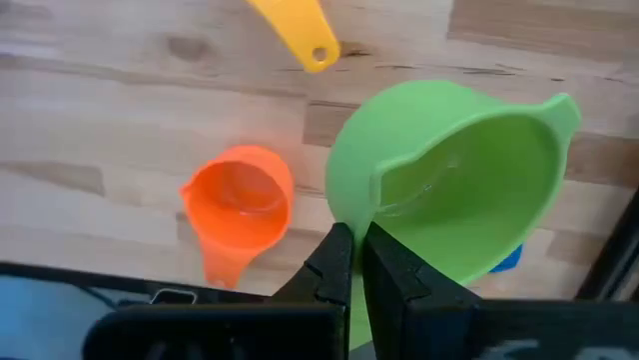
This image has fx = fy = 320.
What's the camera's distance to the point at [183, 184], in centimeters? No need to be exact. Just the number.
31
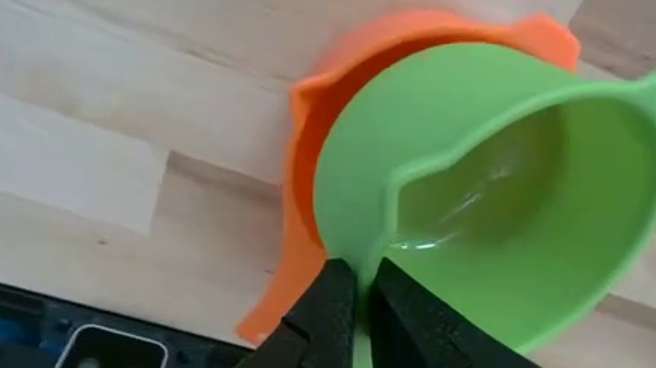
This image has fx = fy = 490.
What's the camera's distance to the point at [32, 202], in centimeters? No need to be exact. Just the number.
20
